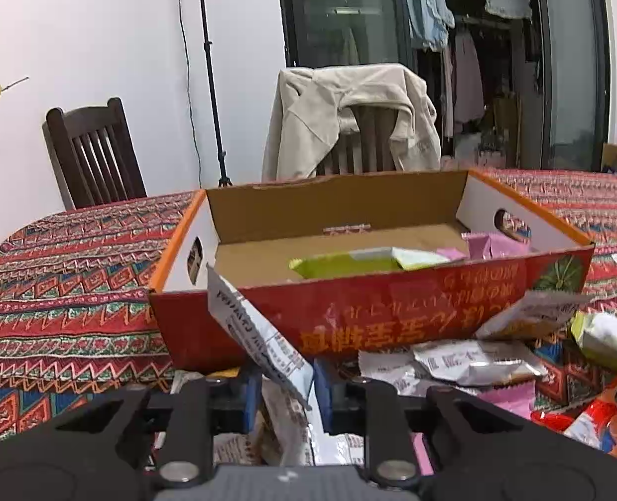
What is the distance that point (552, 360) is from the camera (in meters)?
0.223

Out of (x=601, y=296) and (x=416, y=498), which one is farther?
(x=601, y=296)

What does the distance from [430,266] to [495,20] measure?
3667 mm

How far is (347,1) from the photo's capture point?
175.6 cm

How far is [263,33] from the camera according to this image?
1.654 meters

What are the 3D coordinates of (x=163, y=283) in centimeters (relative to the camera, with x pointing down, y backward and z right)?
(2.0, -22.8, -9.4)

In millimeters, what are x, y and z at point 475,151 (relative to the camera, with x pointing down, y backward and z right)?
(-1063, -3566, 1771)

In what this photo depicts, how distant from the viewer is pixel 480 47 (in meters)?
3.014

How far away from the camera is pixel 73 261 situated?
42.8 centimetres

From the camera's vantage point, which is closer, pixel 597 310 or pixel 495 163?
pixel 597 310

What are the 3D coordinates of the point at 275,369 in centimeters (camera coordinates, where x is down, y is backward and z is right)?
(4.1, -12.4, -1.1)

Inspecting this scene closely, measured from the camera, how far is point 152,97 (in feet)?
4.300

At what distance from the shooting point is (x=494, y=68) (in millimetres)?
3173

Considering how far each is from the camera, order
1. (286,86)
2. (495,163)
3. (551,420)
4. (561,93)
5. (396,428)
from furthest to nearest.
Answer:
1. (495,163)
2. (561,93)
3. (286,86)
4. (551,420)
5. (396,428)

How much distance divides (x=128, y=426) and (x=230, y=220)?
14.51 inches

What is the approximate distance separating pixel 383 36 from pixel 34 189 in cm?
192.9

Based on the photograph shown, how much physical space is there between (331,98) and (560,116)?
6.638 ft

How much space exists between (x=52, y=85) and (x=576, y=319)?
105.4 centimetres

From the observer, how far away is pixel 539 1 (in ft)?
5.540

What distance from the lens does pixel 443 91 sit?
2.892 m

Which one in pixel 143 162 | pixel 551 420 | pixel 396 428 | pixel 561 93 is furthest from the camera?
pixel 561 93

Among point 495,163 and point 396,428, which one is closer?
point 396,428

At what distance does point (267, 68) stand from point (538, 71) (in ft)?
9.250
